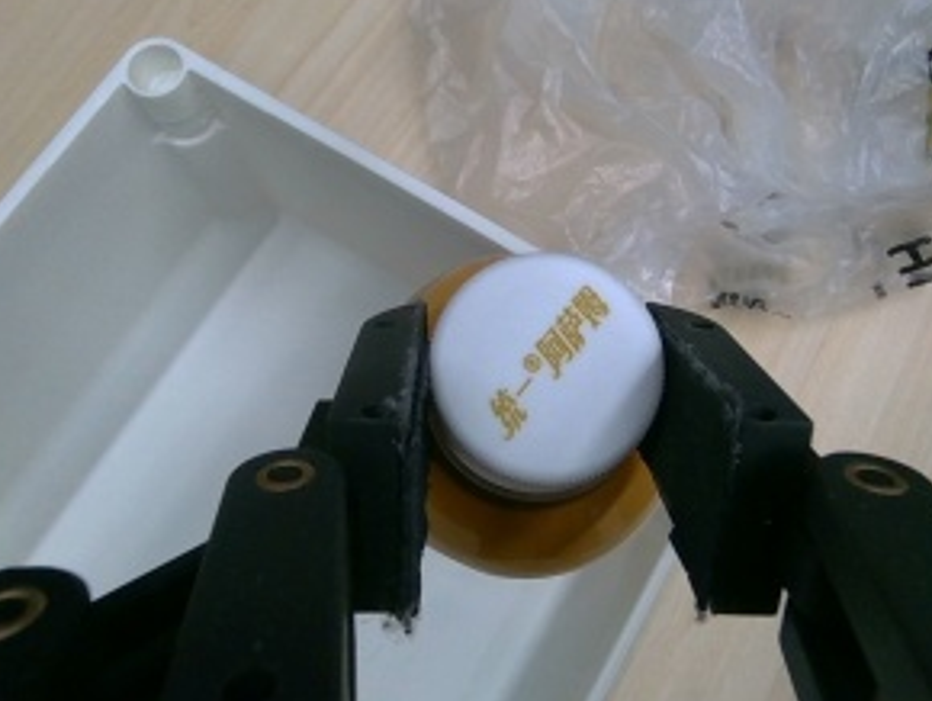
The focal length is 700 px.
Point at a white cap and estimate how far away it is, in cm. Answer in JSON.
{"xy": [544, 348], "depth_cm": 8.9}
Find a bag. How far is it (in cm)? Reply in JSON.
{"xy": [776, 117], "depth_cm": 23.4}
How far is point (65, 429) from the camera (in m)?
0.248
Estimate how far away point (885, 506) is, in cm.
6.4
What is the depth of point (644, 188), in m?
0.226
